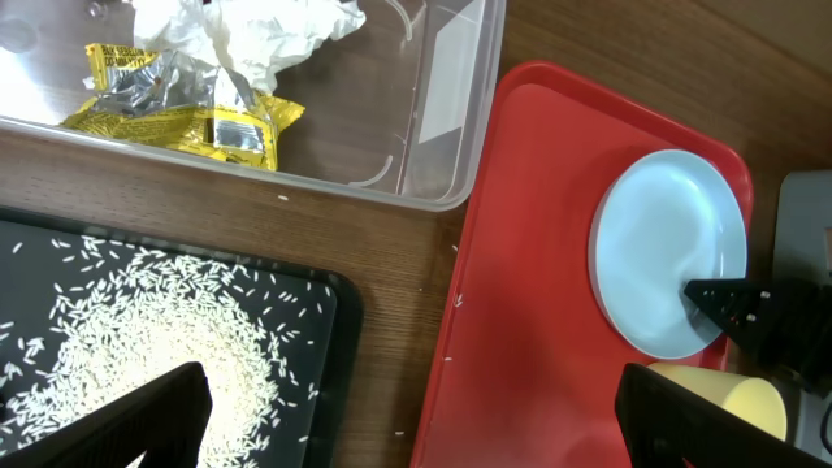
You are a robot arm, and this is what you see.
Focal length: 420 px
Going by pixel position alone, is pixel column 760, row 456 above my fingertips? No.
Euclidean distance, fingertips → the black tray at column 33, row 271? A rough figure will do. Approx. 26 centimeters.
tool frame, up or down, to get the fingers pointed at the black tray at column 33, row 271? Down.
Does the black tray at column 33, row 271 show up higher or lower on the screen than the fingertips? Higher.
